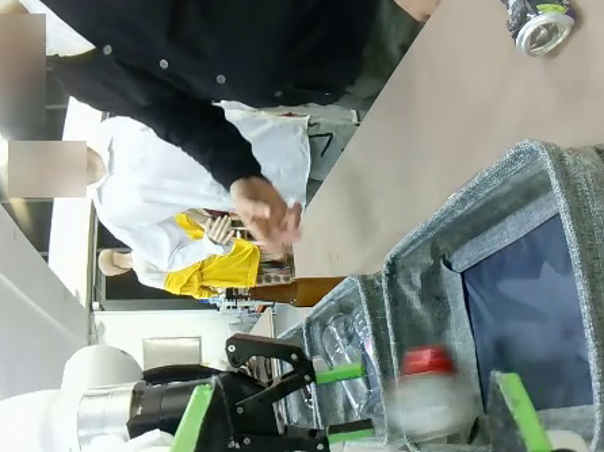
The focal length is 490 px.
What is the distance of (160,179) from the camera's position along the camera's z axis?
1.434 m

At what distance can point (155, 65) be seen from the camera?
0.740m

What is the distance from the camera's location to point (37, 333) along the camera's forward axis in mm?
3655

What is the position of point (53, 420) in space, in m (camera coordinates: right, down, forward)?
(-0.215, 0.160, 0.356)

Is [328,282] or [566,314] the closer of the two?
[566,314]

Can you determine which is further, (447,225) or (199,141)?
(199,141)

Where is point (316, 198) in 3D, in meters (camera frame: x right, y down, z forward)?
(0.032, -0.064, 1.123)

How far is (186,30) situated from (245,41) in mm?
96

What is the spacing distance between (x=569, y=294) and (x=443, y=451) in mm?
198

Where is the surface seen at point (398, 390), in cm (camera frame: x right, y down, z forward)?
(10.3, 17.7, 49.9)

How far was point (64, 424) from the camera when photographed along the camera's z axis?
1.155ft

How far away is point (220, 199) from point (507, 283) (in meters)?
1.158

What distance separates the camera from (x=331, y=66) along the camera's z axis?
0.843 meters

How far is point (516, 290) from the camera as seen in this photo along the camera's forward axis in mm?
425

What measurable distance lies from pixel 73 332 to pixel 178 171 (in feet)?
13.587

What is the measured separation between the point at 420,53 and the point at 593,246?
1.459 ft

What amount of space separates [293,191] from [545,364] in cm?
119.2

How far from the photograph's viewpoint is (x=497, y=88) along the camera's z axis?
46.7 centimetres

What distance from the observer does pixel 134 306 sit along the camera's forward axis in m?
5.620

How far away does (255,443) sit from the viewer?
341 mm

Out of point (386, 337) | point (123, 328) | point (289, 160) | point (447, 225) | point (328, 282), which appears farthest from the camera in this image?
point (123, 328)

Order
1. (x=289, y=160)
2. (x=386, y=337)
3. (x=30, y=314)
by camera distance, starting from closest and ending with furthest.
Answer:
1. (x=386, y=337)
2. (x=289, y=160)
3. (x=30, y=314)
